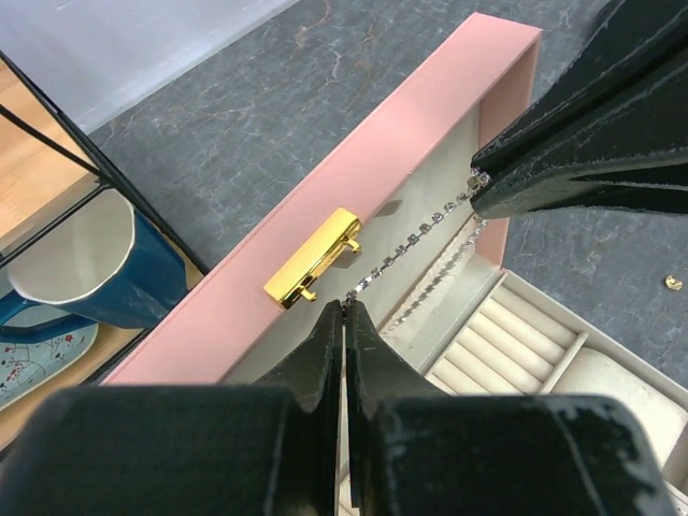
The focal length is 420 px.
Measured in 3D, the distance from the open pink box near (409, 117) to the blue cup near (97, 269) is 29.8 centimetres.
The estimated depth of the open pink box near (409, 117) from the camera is 13.7 centimetres.
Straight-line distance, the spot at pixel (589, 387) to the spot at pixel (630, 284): 14.7 centimetres.
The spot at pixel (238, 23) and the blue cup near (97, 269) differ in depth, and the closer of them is the blue cup near (97, 269).
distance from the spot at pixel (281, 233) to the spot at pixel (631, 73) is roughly 8.9 centimetres
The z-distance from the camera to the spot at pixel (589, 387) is 25.7 centimetres.
